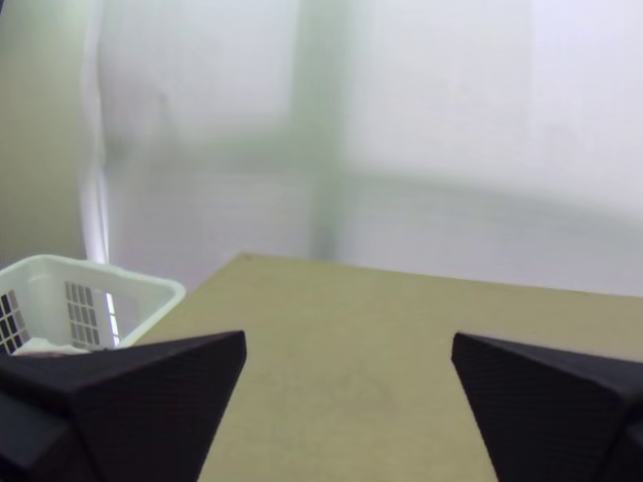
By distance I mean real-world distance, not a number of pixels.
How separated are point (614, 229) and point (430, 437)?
2.037ft

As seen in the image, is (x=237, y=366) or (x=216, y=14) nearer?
(x=237, y=366)

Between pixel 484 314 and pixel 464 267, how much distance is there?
209mm

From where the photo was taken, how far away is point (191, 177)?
0.641 meters

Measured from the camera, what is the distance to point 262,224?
653mm

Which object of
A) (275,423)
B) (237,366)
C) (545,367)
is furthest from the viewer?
(275,423)

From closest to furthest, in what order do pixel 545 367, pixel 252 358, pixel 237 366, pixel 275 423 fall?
pixel 545 367
pixel 237 366
pixel 275 423
pixel 252 358

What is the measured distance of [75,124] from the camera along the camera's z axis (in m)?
0.637

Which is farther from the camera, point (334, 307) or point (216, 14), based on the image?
point (216, 14)

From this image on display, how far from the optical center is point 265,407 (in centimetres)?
25.8

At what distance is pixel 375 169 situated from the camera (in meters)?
0.598

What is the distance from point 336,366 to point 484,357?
25.1cm

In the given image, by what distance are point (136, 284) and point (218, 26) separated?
47.3 cm

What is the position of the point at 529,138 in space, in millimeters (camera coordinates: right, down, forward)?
(364, -185, 530)

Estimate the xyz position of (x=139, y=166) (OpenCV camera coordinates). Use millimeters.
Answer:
(-372, -153, 646)

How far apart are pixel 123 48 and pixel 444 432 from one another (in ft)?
2.713

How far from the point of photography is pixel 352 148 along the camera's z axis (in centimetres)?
59.3

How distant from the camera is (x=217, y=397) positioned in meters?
0.086

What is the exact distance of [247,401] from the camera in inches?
10.36

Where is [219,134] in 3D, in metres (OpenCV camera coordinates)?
(-0.188, -0.194, 0.611)

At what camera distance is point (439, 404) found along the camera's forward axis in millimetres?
264

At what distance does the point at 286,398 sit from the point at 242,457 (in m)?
0.072

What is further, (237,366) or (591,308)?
(591,308)
